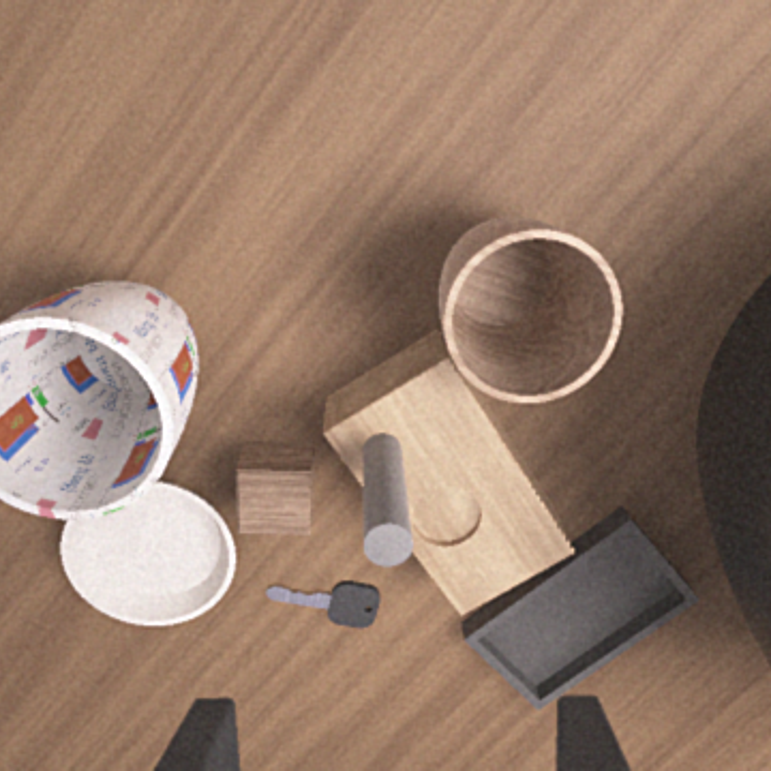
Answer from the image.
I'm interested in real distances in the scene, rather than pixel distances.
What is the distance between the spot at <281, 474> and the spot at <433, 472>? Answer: 0.061 m
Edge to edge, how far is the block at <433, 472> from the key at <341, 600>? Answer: 0.036 m
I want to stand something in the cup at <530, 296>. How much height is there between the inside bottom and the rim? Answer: 0.062 m
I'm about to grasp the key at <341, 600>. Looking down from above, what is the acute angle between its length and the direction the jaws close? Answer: 16°
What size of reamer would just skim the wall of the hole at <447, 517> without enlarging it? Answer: 0.028 m
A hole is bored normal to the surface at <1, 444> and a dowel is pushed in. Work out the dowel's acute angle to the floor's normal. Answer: 89°
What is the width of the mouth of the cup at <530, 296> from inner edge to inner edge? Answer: 0.054 m
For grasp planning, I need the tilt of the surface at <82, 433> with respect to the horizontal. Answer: 83°
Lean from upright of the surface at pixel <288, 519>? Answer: 90°
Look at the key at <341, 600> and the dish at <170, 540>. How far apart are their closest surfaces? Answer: 0.021 m
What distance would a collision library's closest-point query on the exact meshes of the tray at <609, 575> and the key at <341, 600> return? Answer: 0.043 m
